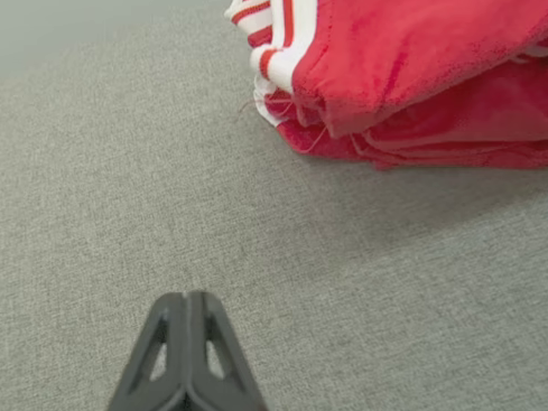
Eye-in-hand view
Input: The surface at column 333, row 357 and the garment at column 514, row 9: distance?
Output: about 111 millimeters
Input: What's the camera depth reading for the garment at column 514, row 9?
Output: about 168 millimeters
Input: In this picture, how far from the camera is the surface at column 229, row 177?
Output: about 240 millimeters
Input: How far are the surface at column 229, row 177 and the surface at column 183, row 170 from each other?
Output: about 24 millimeters
